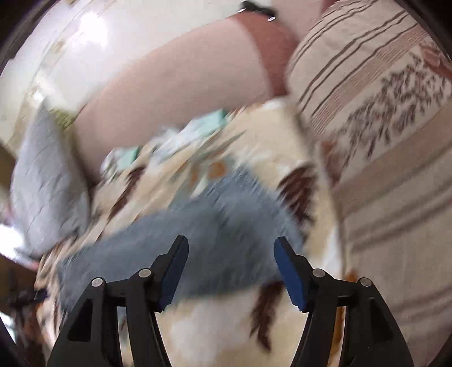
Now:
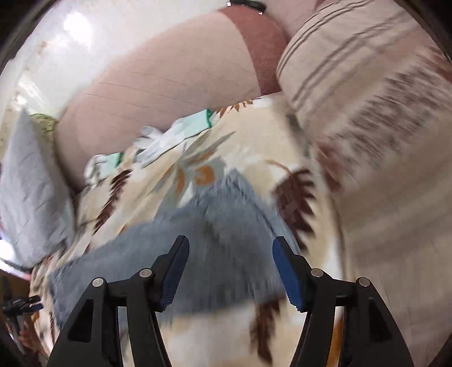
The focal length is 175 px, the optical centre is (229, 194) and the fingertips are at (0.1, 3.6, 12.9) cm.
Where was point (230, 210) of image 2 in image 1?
[238, 201]
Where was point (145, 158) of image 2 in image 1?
[161, 154]
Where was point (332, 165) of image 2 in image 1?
[332, 161]
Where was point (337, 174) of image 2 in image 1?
[336, 169]
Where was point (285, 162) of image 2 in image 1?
[290, 158]
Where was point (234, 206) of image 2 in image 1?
[241, 198]
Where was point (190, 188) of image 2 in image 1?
[203, 182]
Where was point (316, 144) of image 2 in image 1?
[318, 142]
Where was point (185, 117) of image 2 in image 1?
[200, 117]
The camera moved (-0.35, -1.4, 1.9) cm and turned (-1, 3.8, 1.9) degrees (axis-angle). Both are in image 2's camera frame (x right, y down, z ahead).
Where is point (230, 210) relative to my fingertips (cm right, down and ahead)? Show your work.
In image 1: (238, 201)
Lens distortion: small
With the camera's turn undone = (238, 201) rotated by (1, -3.8, -1.9) degrees = (227, 198)
Shift in y = 198 − 210 = -12 px
Pixels from centre = 198 − 194 = 4 px
Depth = (focal length × move down − pixels from centre × move ahead) ÷ shift = (175 × (-1.4) − 4 × 1.9) ÷ (-12) = (-245 − 7.6) ÷ (-12) = -252.6 ÷ (-12) = 21.1 cm
Right of the camera = (x − centre x) × depth ÷ focal length = (230 − 229) × 21.1 ÷ 175 = 0.1 cm
Down from the camera = (y − centre y) × depth ÷ focal length = (210 − 194) × 21.1 ÷ 175 = 1.9 cm
From the fingertips = (right, down, depth) − fingertips = (0.1, 1.9, 21.1) − (0.1, 3.6, 12.9) = (0.0, -1.7, 8.2) cm
Between the fingers? no
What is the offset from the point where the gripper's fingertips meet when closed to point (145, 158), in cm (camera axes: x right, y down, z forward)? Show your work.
In image 1: (161, 154)
Lens distortion: too large to triangulate
Depth by eye ≈ 30.8 cm
Right of the camera ≈ -16.3 cm
Down from the camera ≈ -7.1 cm
From the fingertips = (right, down, depth) − fingertips = (-16.3, -7.1, 30.8) − (0.1, 3.6, 12.9) = (-16.4, -10.7, 17.9) cm
Between the fingers? no
